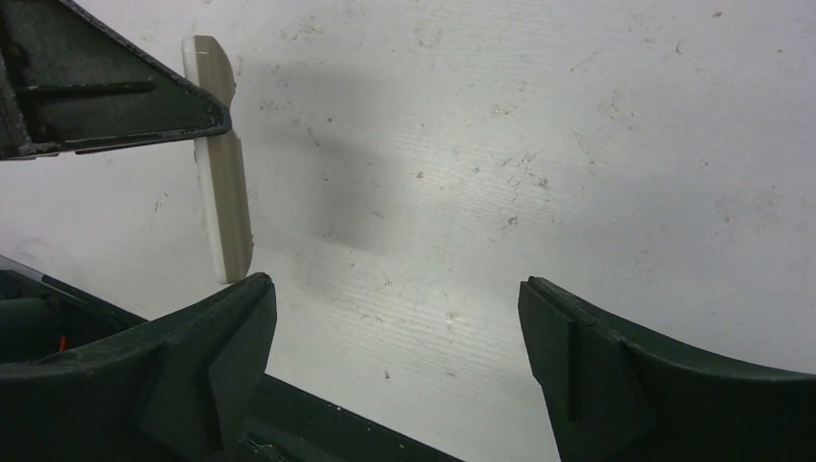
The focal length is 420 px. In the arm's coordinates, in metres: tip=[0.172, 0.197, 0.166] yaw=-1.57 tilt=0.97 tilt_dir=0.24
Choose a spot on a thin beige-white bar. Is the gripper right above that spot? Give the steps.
Thin beige-white bar: pixel (223, 192)
Where the gripper would land: (474, 266)
Offset right in the picture ≈ -0.108 m
Offset up in the picture ≈ 0.041 m
Picture right, in the arm's axes = (cos(yaw), sin(yaw)) = (cos(-1.57), sin(-1.57)) = (0.001, -1.000)
Picture up, in the arm's axes = (-sin(yaw), cos(yaw)) = (1.000, 0.001)
Move = offset right × picture right + offset up × picture up = -0.108 × (0.001, -1.000) + 0.041 × (1.000, 0.001) = (0.041, 0.108) m
Goal = tip + move = (0.172, 0.197) + (0.041, 0.108) = (0.213, 0.305) m
Distance to move = √(0.041² + 0.108²) = 0.116 m
Lined up (within 0.02 m)? 0.116 ≥ 0.02, so no
